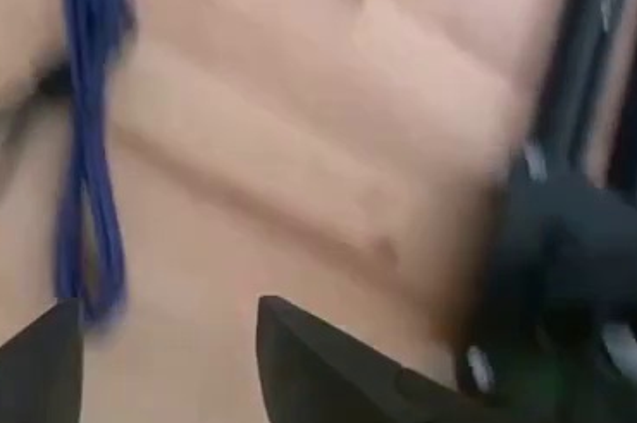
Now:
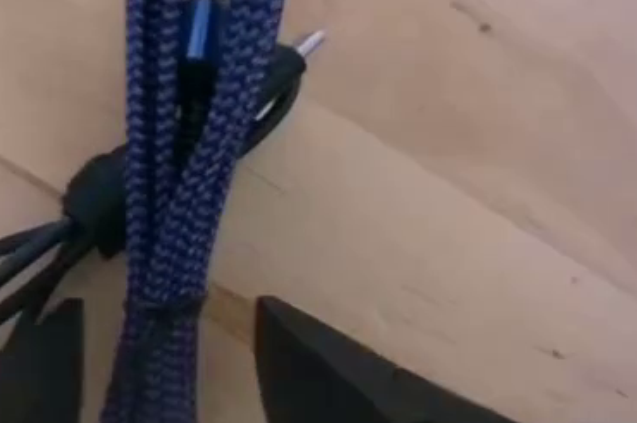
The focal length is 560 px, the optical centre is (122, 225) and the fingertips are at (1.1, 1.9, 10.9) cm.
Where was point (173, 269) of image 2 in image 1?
[87, 89]
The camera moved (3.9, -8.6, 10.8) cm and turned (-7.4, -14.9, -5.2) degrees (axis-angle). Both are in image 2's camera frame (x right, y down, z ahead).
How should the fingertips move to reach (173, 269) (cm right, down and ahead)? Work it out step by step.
Same point in image 1: (87, 89)
Lens distortion: small
Corrected for the turn = (87, 89) rotated by (7.4, 14.9, 5.2) degrees = (253, 9)
Parallax in y = 9 − 269 = -260 px
Pixels from centre = 9 − 225 = -216 px
Depth = (focal length × move down − pixels from centre × move ahead) / parallax = (560 × (-8.6) − (-216) × 10.8) / (-260) = (-4816 − (-2332.8)) / (-260) = -2483.2 / (-260) = 9.6 cm
Right of the camera = (x − centre x) × depth / focal length = (173 − 122) × 9.6 / 560 = 0.9 cm
Down from the camera = (y − centre y) × depth / focal length = (269 − 225) × 9.6 / 560 = 0.8 cm
From the fingertips = (right, down, depth) − fingertips = (0.9, 0.8, 9.6) − (1.1, 1.9, 10.9) = (-0.2, -1.1, -1.3) cm
Would closing now pinch that exact spot? maybe
